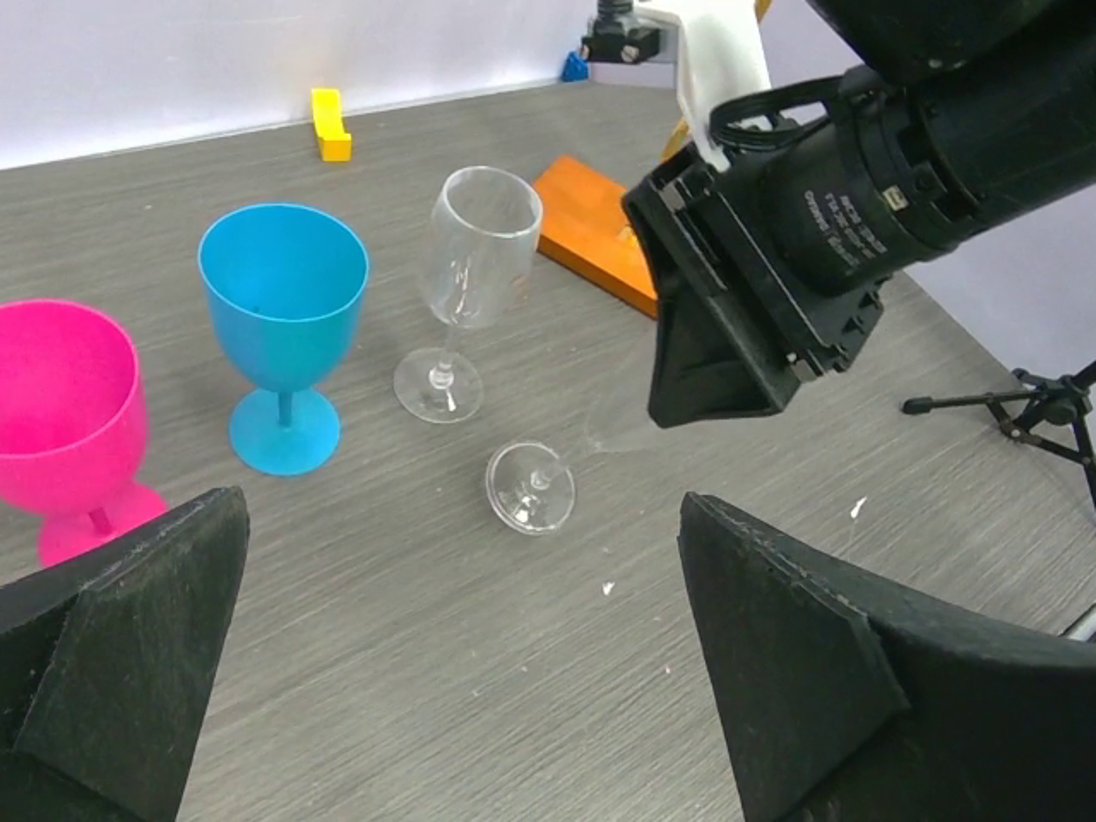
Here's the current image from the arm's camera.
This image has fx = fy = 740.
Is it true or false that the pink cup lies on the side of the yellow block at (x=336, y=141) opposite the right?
true
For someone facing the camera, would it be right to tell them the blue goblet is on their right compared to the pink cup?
no
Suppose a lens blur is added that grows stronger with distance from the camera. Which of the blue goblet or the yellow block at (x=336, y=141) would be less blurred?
the blue goblet
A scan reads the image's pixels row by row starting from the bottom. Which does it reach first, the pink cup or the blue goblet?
the pink cup
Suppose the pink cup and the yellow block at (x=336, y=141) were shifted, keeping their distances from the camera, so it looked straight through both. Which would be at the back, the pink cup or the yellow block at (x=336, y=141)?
the yellow block
